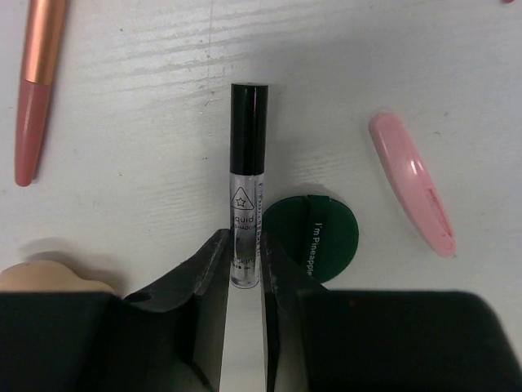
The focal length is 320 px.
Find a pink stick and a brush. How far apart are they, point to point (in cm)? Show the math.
Pink stick: at (410, 182), depth ≈ 14.6 cm
Brush: at (36, 78), depth ≈ 12.8 cm
Gap across the image ≈ 16.5 cm
Depth gap = 14.6 − 12.8 = 1.8 cm
Total distance = √(gap across the image² + depth gap²) = √(16.5² + 1.8²) = 16.6 cm
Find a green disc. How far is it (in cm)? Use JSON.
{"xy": [312, 238], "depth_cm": 15.2}
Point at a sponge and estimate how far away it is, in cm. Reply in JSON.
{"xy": [47, 275], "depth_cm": 15.0}
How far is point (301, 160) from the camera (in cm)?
14.7
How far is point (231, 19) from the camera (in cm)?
12.7
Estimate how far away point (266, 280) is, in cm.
9.0
